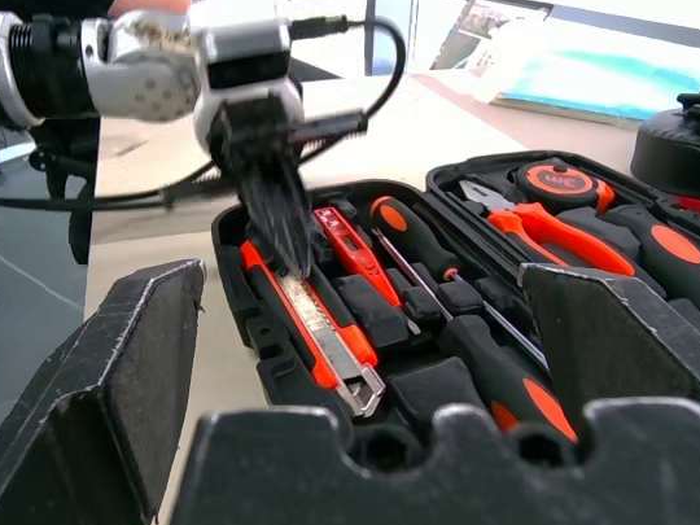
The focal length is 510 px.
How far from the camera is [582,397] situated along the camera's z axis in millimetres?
83

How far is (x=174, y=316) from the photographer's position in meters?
0.083

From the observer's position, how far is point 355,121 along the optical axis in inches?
10.63

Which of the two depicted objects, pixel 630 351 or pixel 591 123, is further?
pixel 591 123

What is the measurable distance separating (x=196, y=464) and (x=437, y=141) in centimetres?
49.1

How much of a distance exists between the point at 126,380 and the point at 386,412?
0.157m

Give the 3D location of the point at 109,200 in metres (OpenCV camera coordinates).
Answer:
(-0.177, -0.046, 0.369)

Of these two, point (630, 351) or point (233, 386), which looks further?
point (233, 386)

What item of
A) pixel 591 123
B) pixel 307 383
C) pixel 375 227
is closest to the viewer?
pixel 307 383

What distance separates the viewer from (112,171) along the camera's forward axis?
0.424 m

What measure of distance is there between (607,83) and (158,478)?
0.672 m

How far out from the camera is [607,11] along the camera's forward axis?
87.9 cm

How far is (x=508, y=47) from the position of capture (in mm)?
720

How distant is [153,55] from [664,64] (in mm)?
656

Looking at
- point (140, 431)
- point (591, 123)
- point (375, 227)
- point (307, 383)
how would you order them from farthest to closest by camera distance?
point (591, 123) → point (375, 227) → point (307, 383) → point (140, 431)

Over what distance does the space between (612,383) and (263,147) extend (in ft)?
0.686

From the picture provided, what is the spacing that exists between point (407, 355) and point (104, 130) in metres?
0.424

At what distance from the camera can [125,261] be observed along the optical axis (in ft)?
1.035

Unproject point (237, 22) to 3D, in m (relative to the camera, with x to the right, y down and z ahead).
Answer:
(-0.051, -0.110, 0.232)

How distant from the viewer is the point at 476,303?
0.254 m

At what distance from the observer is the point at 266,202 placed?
0.862 feet

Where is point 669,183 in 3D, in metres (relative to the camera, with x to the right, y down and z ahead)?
(0.237, -0.059, 0.385)

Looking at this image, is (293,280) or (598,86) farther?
(598,86)
